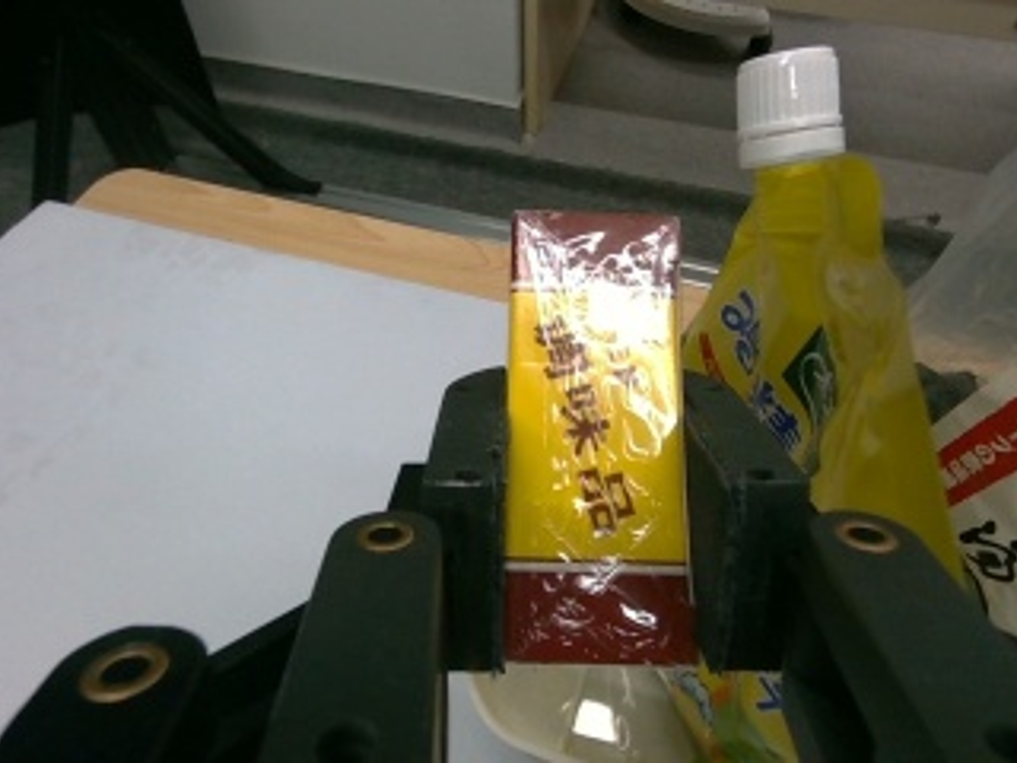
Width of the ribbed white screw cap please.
Approximately 0.7 inches.

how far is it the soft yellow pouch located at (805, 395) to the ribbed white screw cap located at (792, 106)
Approximately 2.3 inches.

